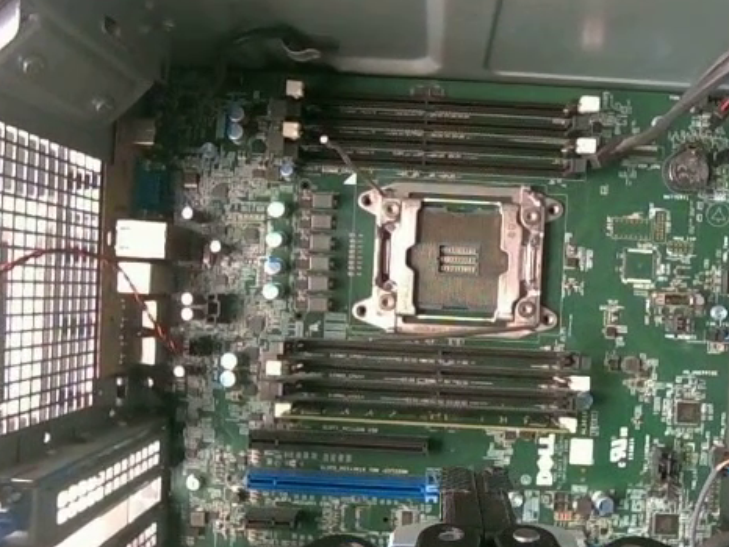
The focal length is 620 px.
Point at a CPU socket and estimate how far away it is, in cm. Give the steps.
Pixel: (459, 249)
Opposite edges: (374, 255), (541, 264)
Size in pixels = √((541 - 374)² + (264 - 255)²) = 167 px
Real size ≈ 8.4 cm
Depth = focal length · real size / size in pixels = 620 · 8.4 / 167 = 31.2 cm
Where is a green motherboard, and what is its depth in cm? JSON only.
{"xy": [427, 293], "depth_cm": 31.2}
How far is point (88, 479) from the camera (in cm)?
24.1
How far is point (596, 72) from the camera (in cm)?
30.0
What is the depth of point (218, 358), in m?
0.316
